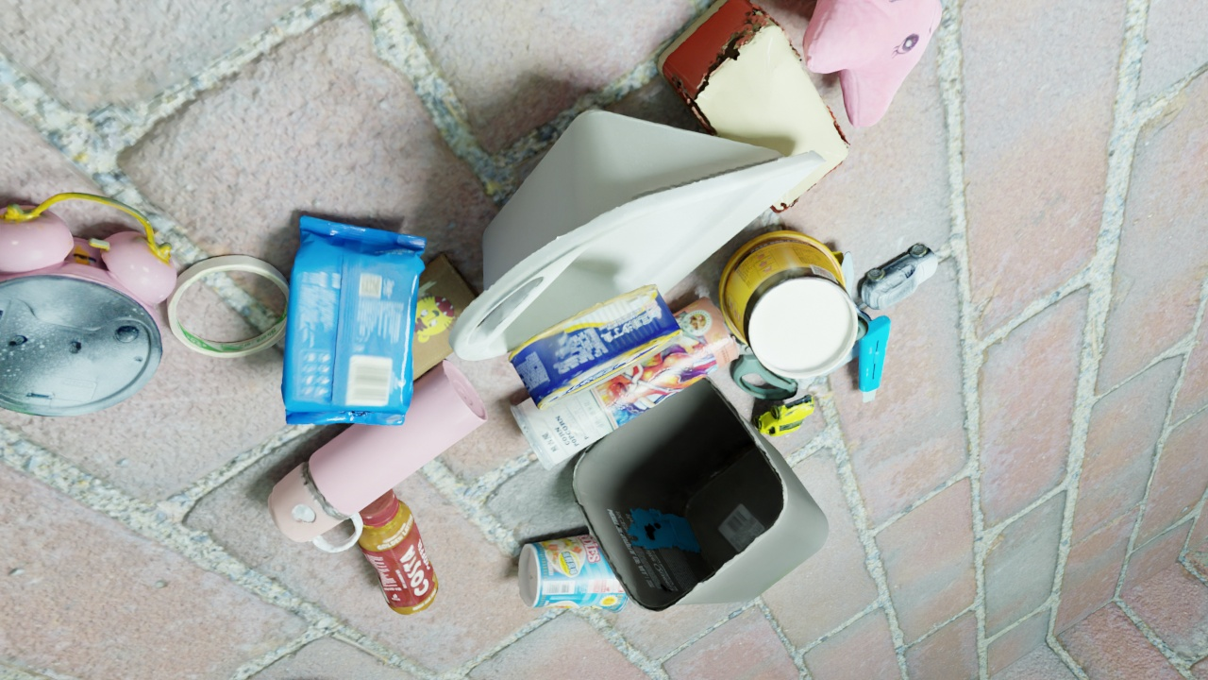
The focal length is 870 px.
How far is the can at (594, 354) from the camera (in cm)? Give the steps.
Edges: (521, 381), (668, 307)
Real span across the line of sight ≈ 13.3 cm
Span in the image = sqrt((668 - 521)^2 + (381 - 307)^2) = 165 px
Depth = focal length * real span / span in the image = 870 * 13.3 / 165 = 70.1 cm
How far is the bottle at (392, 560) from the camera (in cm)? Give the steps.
Edges: (372, 502), (426, 608)
Real span across the line of sight ≈ 11.8 cm
Span in the image = sqrt((426 - 372)^2 + (608 - 502)^2) = 119 px
Depth = focal length * real span / span in the image = 870 * 11.8 / 119 = 86.3 cm
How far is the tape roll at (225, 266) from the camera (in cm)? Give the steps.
Edges: (167, 299), (286, 299)
Real span across the line of sight ≈ 8.7 cm
Span in the image = 286 - 167 = 119 px
Depth = focal length * real span / span in the image = 870 * 8.7 / 119 = 63.6 cm
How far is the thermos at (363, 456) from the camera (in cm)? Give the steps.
Edges: (286, 535), (470, 382)
Real span across the line of sight ≈ 20.9 cm
Span in the image = sqrt((470 - 286)^2 + (535 - 382)^2) = 239 px
Depth = focal length * real span / span in the image = 870 * 20.9 / 239 = 76.1 cm
